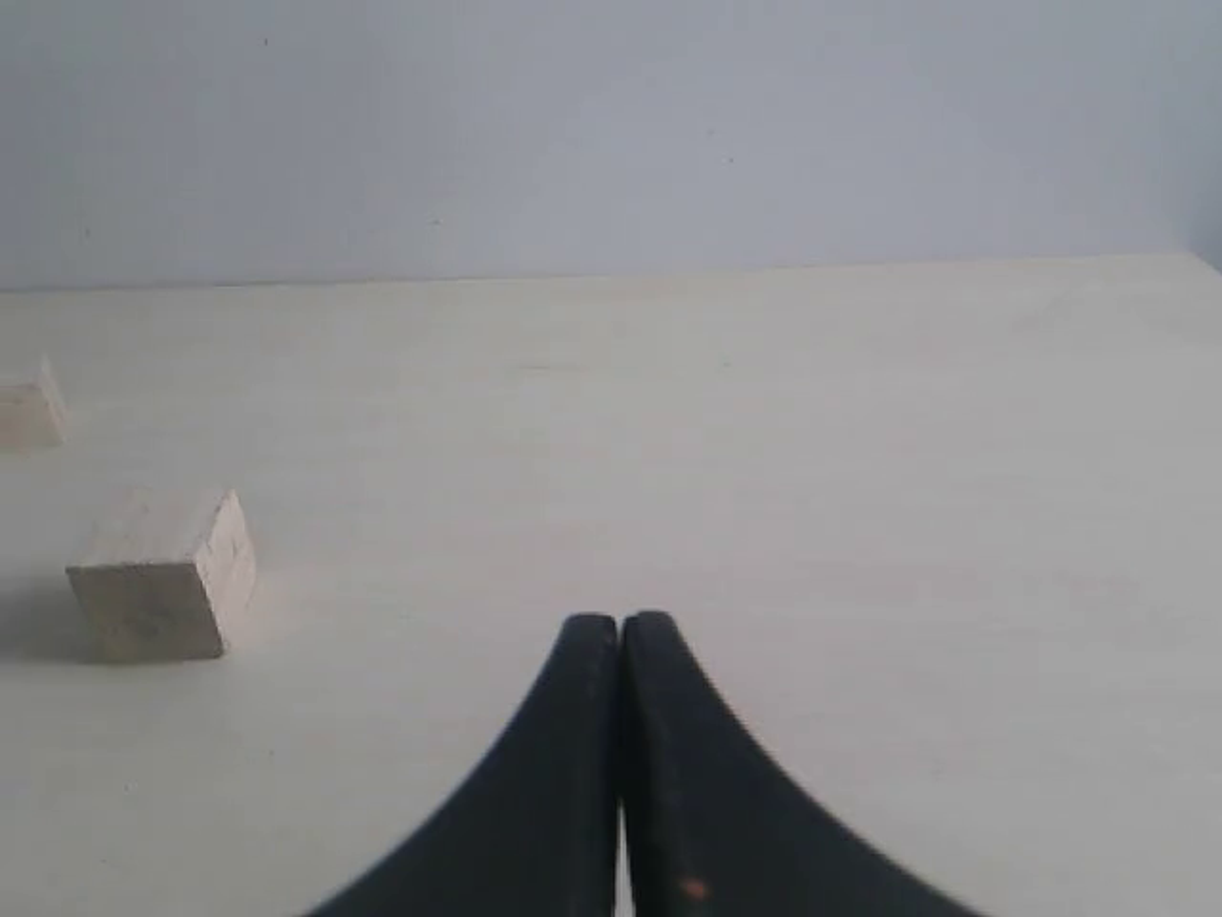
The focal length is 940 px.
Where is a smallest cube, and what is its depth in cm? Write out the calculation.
Location: (163, 574)
Opposite edges: (69, 578), (254, 574)
Size in the image = sqrt((254 - 69)^2 + (578 - 574)^2) = 185 px
Physical size ≈ 7.2 cm
Depth = focal length * physical size / size in the image = 940 * 7.2 / 185 = 36.6 cm
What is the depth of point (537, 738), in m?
0.086
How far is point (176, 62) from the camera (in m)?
0.620
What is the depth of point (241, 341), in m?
0.611
